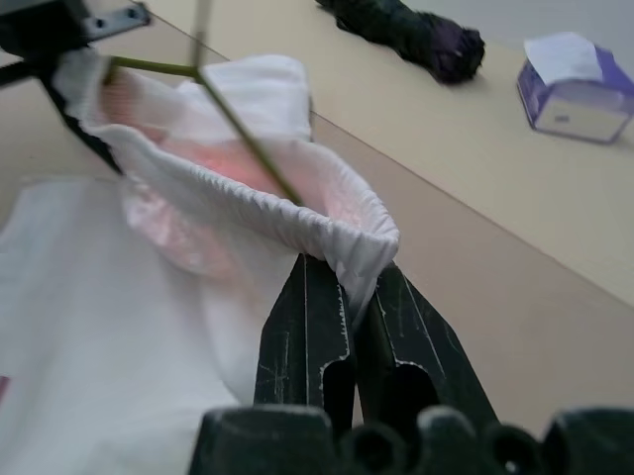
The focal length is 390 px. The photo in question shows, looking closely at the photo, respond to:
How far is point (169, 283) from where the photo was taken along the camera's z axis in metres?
0.220

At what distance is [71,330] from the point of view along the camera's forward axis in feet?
0.705

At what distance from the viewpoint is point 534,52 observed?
47.0 cm

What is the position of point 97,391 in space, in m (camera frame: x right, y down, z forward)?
(-0.103, 0.074, 0.183)

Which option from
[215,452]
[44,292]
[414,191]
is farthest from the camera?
[414,191]

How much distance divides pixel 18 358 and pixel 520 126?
0.504m

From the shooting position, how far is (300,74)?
0.392m

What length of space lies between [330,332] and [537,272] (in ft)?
0.928

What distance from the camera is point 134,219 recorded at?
0.237 meters

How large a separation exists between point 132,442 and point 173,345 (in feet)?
0.148

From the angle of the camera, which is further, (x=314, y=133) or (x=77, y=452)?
(x=314, y=133)

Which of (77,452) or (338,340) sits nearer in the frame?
(338,340)

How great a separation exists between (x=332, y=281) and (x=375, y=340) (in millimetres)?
13

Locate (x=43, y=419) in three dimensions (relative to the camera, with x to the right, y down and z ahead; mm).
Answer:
(-138, 93, 197)

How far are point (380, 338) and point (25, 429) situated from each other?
0.218m

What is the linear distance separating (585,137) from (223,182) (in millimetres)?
484

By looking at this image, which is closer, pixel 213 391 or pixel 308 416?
pixel 308 416

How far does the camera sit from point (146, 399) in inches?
7.03

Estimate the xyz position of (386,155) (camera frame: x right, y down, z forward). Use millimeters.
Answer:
(68, -76, 372)

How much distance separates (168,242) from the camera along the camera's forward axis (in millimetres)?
225

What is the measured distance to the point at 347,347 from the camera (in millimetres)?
60

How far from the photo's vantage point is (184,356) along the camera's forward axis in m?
0.192

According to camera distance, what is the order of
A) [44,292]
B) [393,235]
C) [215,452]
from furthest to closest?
[44,292] > [393,235] > [215,452]
